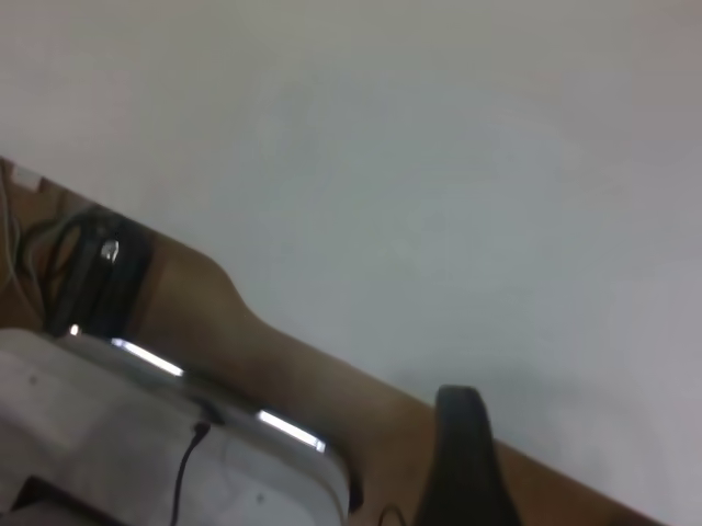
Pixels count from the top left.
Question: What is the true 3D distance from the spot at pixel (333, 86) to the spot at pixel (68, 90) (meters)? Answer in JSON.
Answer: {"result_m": 0.197}

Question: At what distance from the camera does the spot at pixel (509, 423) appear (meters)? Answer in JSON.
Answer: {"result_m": 0.451}

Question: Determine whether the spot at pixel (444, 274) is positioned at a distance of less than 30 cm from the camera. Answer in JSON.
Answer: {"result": false}

